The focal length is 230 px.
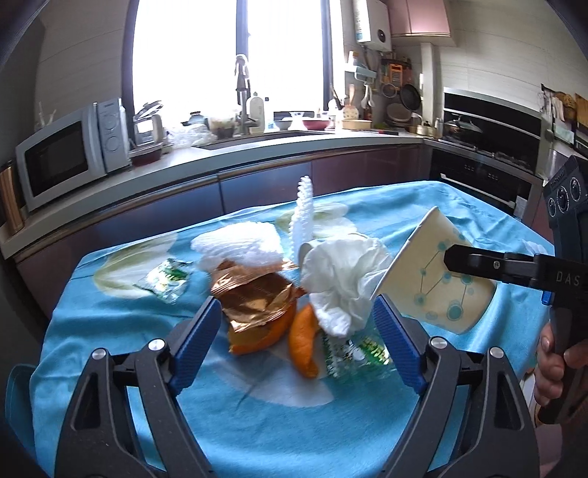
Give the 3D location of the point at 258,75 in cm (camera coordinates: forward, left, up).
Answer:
(114.0, 23.9, 101.2)

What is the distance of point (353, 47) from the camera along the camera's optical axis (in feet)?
4.048

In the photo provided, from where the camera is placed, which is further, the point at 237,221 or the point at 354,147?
the point at 354,147

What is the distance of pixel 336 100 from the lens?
4.590 ft

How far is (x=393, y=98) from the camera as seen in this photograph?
162.2 cm

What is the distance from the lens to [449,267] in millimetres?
127

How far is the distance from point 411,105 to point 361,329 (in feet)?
6.871

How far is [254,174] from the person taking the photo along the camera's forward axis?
660 mm

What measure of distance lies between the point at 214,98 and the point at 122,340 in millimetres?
1277

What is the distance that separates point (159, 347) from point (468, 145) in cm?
174.2

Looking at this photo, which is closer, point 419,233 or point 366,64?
point 419,233

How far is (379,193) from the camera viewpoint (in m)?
0.460

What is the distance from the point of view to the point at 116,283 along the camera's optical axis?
0.790 feet

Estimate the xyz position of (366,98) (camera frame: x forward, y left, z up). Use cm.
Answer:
(146.3, -54.8, 108.1)

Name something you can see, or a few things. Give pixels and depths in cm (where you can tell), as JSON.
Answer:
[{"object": "green-printed clear wrapper", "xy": [353, 353]}, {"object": "gold wrapper", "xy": [254, 294], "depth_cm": 20.9}, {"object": "crumpled white tissue", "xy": [342, 279], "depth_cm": 20.2}, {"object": "white foam net", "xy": [303, 213]}, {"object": "microwave", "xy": [70, 154]}, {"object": "cup", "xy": [434, 279], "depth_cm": 13.0}]

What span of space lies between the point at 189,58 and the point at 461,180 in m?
1.818

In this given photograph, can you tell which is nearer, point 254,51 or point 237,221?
point 237,221

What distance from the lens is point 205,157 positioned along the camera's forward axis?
554 millimetres
